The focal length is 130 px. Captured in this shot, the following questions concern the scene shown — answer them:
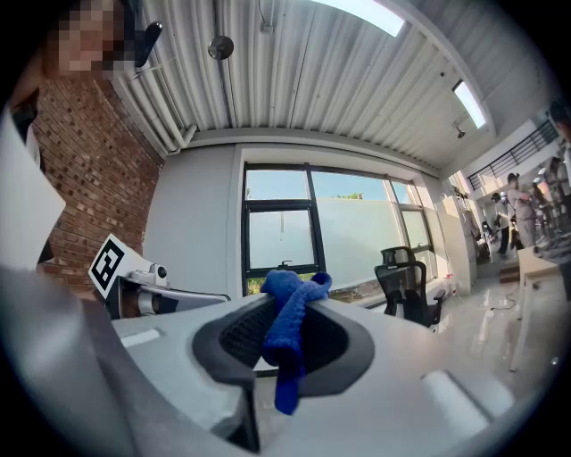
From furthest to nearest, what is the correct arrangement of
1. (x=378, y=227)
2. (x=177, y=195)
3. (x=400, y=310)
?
(x=378, y=227), (x=177, y=195), (x=400, y=310)

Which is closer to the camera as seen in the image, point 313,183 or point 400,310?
point 400,310

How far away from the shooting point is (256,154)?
5.632 feet

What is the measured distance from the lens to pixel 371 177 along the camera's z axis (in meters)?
2.180

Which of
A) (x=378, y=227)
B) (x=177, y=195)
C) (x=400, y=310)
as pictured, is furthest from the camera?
(x=378, y=227)

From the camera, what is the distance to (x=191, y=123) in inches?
51.27

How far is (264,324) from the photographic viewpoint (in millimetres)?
87

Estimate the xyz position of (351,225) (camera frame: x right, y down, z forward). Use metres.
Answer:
(0.966, -0.041, 1.856)

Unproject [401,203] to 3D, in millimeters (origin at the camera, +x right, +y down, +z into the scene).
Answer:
(2270, -493, 2135)

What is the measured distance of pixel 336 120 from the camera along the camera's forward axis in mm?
1530

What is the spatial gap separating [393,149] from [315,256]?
248.5cm

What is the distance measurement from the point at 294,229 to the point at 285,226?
0.133 metres

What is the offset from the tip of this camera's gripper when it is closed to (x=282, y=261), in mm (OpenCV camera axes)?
(-36, 339, 1466)

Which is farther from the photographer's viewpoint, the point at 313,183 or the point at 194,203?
the point at 313,183

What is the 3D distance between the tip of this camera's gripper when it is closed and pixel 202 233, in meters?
1.395

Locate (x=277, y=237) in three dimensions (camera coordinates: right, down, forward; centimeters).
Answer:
(-10.0, 11.9, 164.3)

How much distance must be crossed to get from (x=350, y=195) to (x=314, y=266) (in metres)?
1.271

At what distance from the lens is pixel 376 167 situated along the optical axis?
2.030 m

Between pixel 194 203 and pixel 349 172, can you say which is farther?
pixel 349 172

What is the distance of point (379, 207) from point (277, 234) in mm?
1827

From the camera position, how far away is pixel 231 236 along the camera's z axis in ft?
4.112

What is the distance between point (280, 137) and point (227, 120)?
0.765 meters

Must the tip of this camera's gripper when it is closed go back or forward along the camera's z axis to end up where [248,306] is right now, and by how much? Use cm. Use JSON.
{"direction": "back", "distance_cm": 2.7}

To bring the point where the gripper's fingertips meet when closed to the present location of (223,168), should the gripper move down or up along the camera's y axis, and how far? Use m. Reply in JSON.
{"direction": "up", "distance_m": 0.780}

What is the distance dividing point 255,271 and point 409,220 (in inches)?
111.36

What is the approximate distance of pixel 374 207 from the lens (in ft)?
6.633

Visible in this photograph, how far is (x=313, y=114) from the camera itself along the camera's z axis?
145.4 cm
